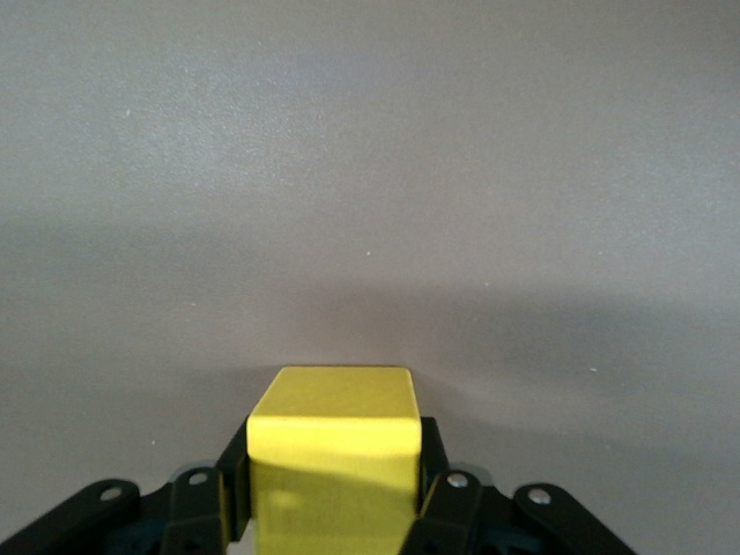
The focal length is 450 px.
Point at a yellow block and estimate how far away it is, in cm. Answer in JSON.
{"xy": [332, 430], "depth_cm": 12.3}
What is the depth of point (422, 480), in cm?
12.3
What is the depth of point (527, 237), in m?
0.165
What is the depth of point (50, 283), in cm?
17.2
